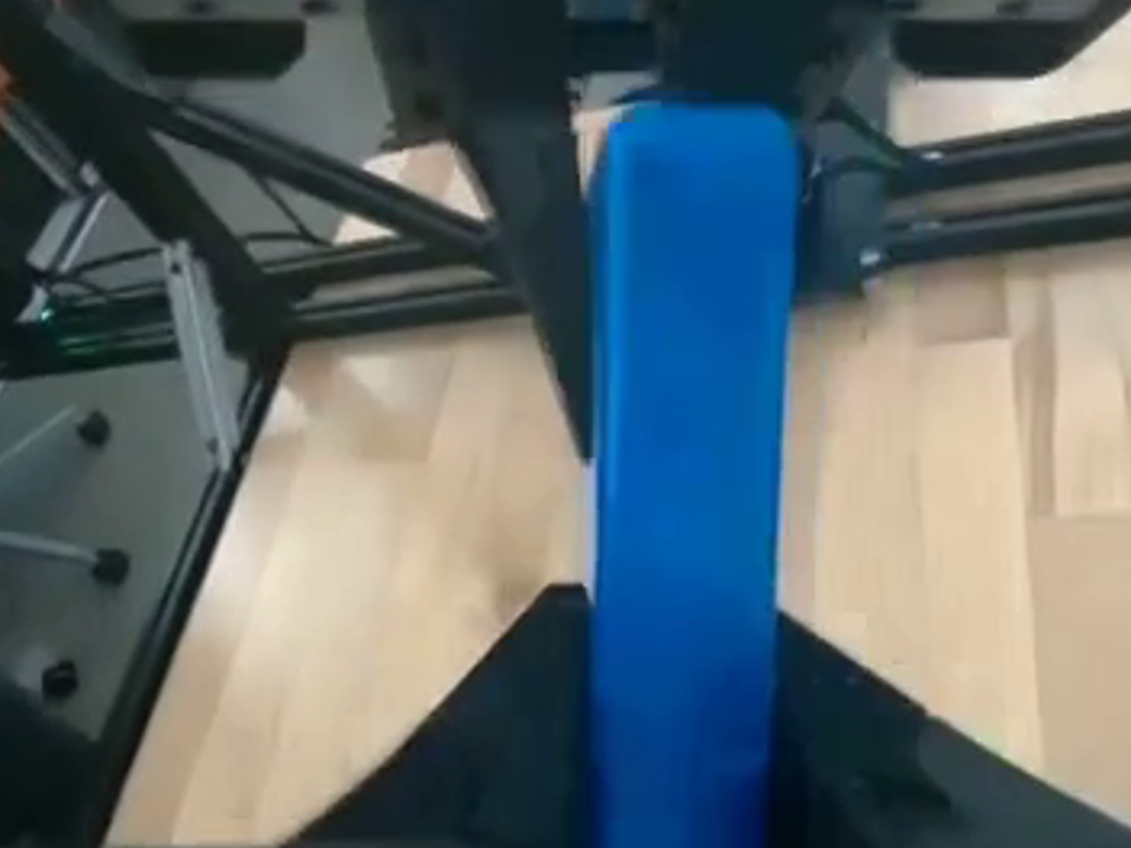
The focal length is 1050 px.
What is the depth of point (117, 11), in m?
0.176
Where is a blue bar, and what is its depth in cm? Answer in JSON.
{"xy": [697, 185], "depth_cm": 7.5}
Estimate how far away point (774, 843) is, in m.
0.080
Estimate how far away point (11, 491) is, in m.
2.089
